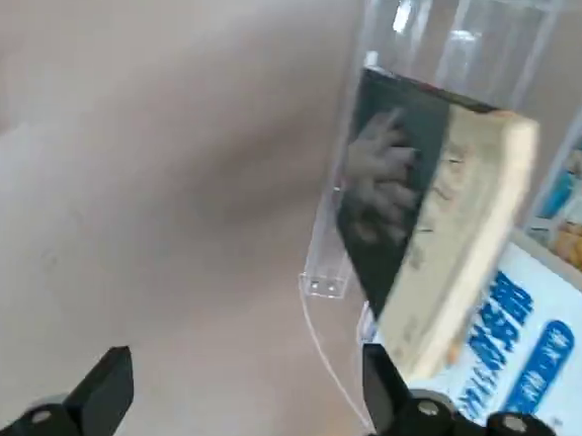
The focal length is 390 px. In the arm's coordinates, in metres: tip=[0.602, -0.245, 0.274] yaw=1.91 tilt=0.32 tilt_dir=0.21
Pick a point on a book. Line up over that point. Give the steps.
Book: pixel (425, 223)
Where the gripper would land: (275, 152)
Offset right in the picture: about 0.097 m
Offset up in the picture: about 0.007 m (measured in the arm's xy plane; from this camera angle, the point appears below the landing spot)
Picture right, in the arm's axes = (cos(yaw), sin(yaw)) = (cos(1.91), sin(1.91)) = (-0.333, 0.943)
Picture up, in the arm's axes = (-sin(yaw), cos(yaw)) = (-0.943, -0.333)
Move = offset right * picture right + offset up * picture up = 0.097 * (-0.333, 0.943) + 0.007 * (-0.943, -0.333) = (-0.039, 0.089) m
Target = tip + move = (0.602, -0.245) + (-0.039, 0.089) = (0.563, -0.156) m
Distance to move = sqrt((-0.039)^2 + 0.089^2) = 0.097 m
Lined up before the move (within 0.02 m)? 0.097 >= 0.02, so no
